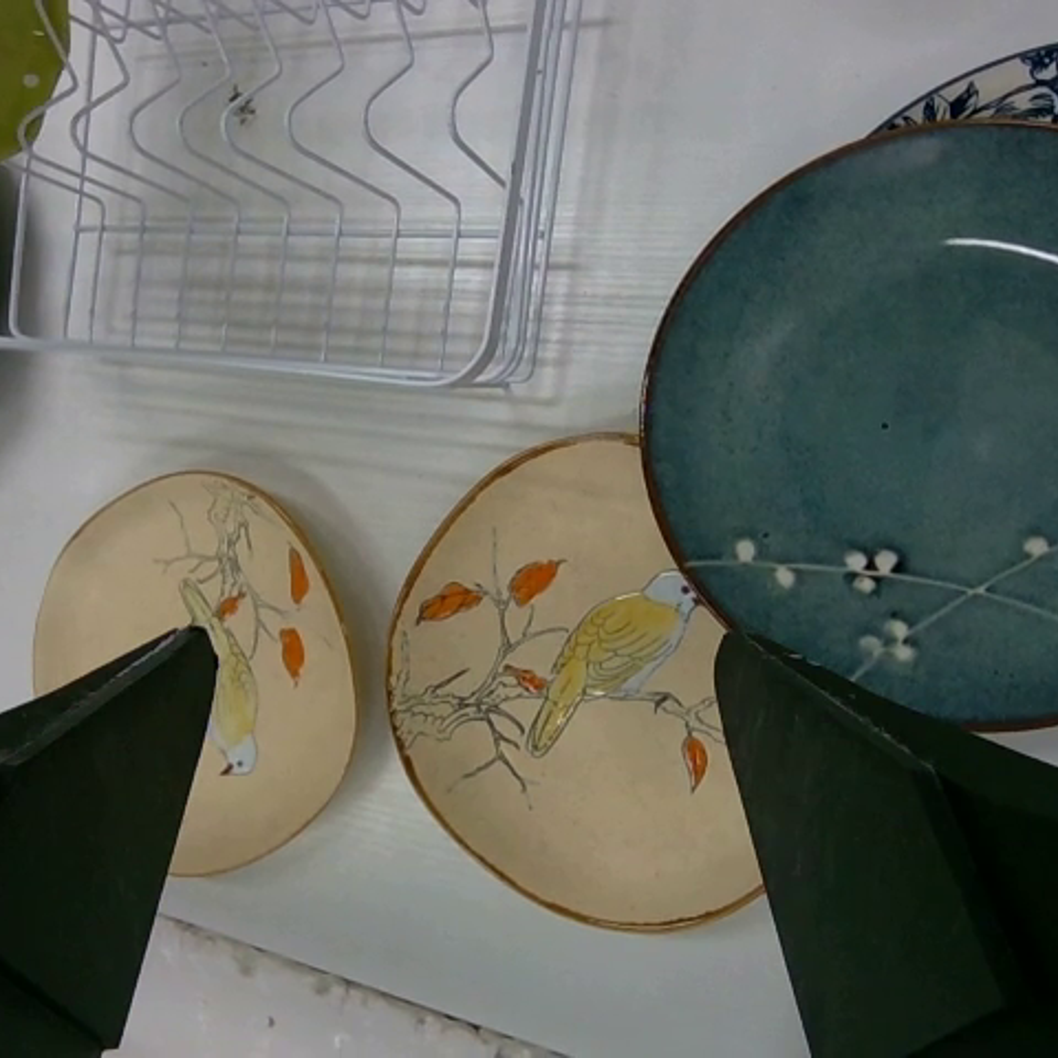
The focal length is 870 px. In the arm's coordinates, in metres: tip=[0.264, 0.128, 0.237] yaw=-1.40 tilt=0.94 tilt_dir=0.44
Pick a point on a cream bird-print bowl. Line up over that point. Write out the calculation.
Cream bird-print bowl: at (552, 644)
Where the gripper would land: (661, 592)
Gap right in the picture ≈ -0.047 m
Gap up in the picture ≈ -0.022 m
Picture right, in the arm's axes = (cos(yaw), sin(yaw)) = (cos(-1.40), sin(-1.40)) = (0.170, -0.985)
Picture up, in the arm's axes = (-sin(yaw), cos(yaw)) = (0.985, 0.170)
Move = gap right × picture right + gap up × picture up = -0.047 × (0.170, -0.985) + (-0.022) × (0.985, 0.170) = (-0.030, 0.043) m
New position = tip + move = (0.264, 0.128) + (-0.030, 0.043) = (0.234, 0.171) m
Length of the move = √((-0.030)² + 0.043²) = 0.052 m
Lined up before moving (within 0.02 m)? 0.052 ≥ 0.02, so no
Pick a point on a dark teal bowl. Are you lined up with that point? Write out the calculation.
Dark teal bowl: at (911, 380)
Where the gripper would land: (661, 592)
Gap right in the picture ≈ 0.095 m
Gap up in the picture ≈ 0.079 m
Picture right, in the arm's axes = (cos(yaw), sin(yaw)) = (cos(-1.40), sin(-1.40)) = (0.170, -0.985)
Picture up, in the arm's axes = (-sin(yaw), cos(yaw)) = (0.985, 0.170)
Move = gap right × picture right + gap up × picture up = 0.095 × (0.170, -0.985) + 0.079 × (0.985, 0.170) = (0.094, -0.080) m
New position = tip + move = (0.264, 0.128) + (0.094, -0.080) = (0.358, 0.048) m
Length of the move = √(0.094² + (-0.080)²) = 0.123 m
Lined up (within 0.02 m)? 0.123 ≥ 0.02, so no
